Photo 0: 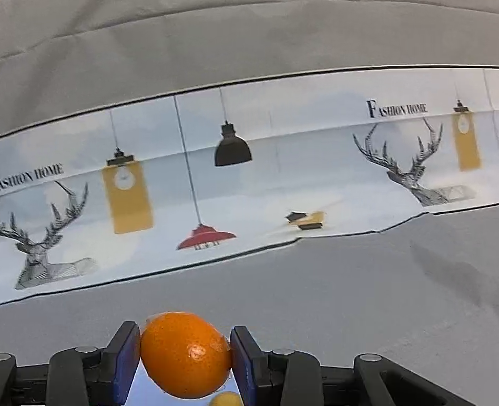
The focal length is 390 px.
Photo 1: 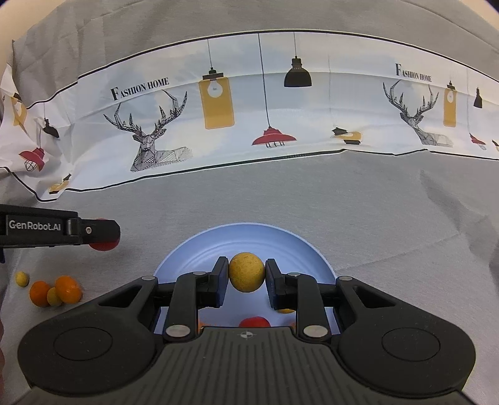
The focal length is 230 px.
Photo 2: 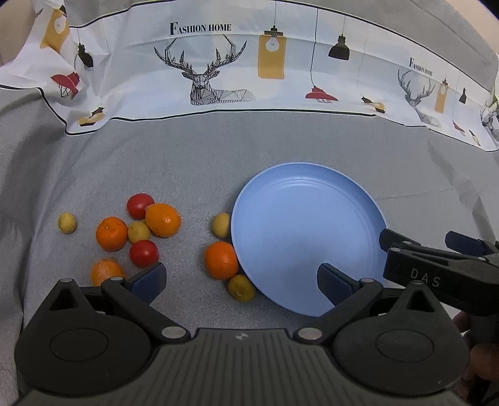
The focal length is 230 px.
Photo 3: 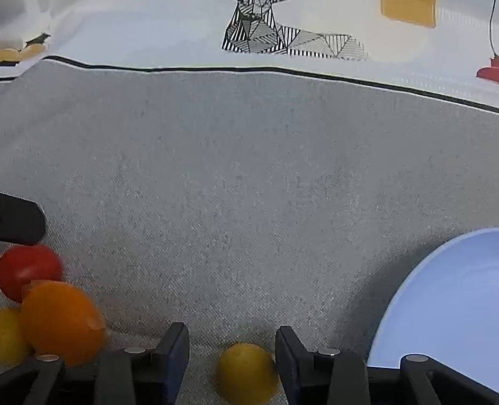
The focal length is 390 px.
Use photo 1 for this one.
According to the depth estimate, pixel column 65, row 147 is 432 mm from the camera.
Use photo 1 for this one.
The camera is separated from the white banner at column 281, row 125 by 443 mm.
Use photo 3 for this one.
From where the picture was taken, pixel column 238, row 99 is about 274 mm away.
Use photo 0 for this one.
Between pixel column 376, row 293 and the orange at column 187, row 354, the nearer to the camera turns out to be the orange at column 187, row 354.
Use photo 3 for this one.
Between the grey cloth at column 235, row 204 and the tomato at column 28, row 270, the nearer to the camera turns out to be the tomato.
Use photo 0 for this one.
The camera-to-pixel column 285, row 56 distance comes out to 589 mm.
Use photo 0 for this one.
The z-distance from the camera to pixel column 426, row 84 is 647 mm.
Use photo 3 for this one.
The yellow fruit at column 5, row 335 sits 147 mm from the camera.
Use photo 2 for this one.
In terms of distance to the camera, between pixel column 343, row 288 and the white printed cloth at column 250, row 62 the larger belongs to the white printed cloth at column 250, row 62.
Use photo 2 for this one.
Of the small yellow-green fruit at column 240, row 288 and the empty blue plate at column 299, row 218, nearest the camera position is the small yellow-green fruit.
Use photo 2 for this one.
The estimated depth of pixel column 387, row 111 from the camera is 444 mm.
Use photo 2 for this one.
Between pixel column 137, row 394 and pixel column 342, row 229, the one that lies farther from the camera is pixel column 342, row 229.
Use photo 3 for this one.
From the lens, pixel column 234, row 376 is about 148 mm away.
